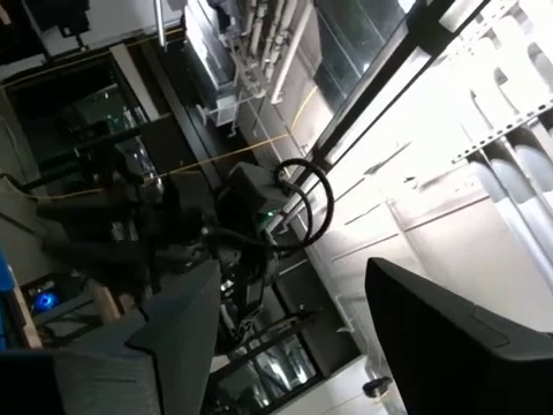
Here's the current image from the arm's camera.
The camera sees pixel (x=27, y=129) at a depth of 4.83 m.
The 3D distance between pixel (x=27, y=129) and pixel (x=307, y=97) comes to 3.79 m.
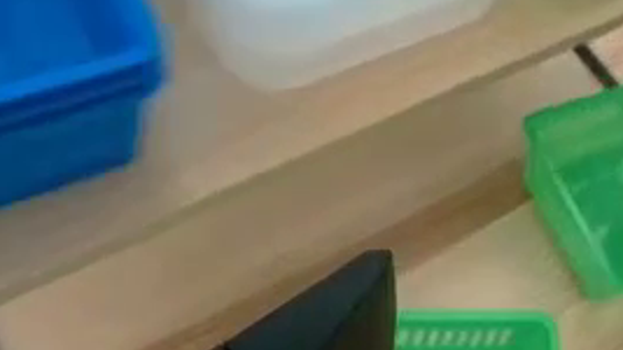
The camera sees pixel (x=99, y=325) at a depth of 0.40 m.
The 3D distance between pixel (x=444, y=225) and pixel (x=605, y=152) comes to 0.12 m.
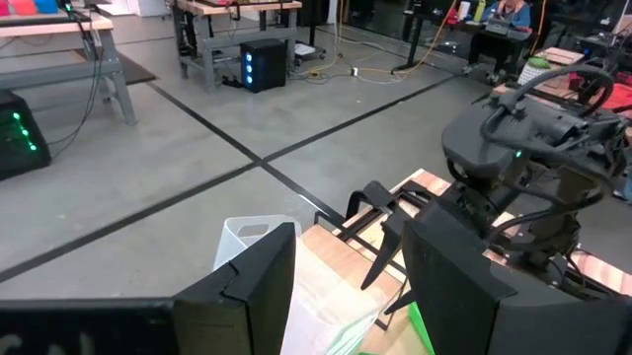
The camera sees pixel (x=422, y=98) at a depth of 4.02 m.
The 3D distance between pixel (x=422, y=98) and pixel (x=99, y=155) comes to 3.48 m.
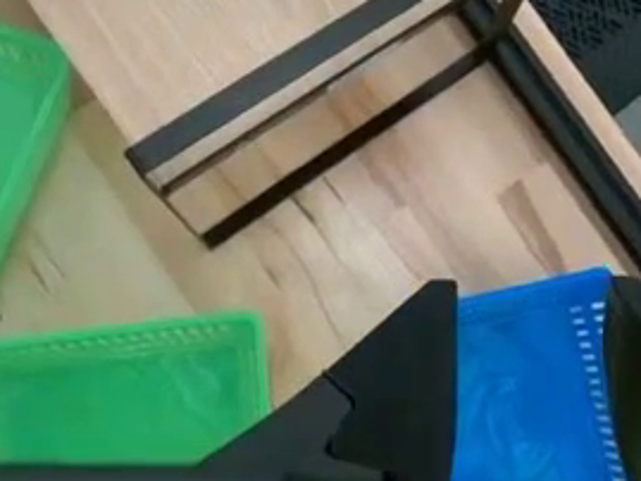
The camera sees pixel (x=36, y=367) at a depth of 0.43 m.
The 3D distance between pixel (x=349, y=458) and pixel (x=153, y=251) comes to 0.40 m.
